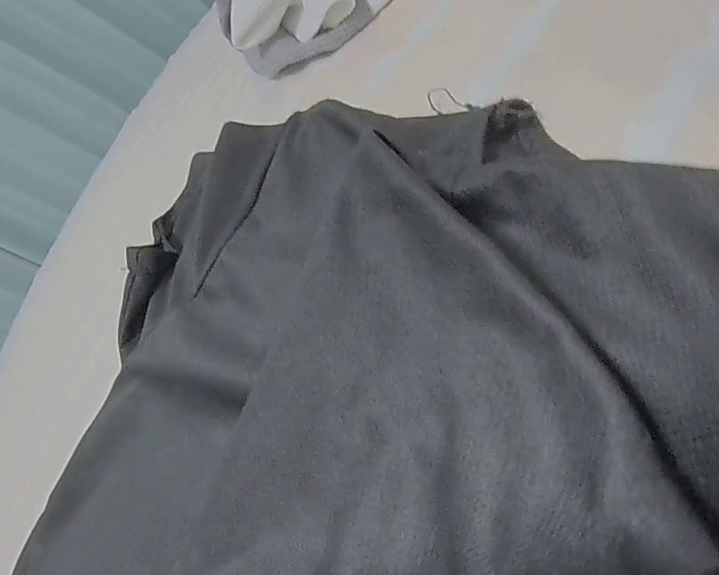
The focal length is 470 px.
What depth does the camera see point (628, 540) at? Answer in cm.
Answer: It's about 6.8 centimetres away.
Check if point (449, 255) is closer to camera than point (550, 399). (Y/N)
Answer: N
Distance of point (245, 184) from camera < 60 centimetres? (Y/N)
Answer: Y
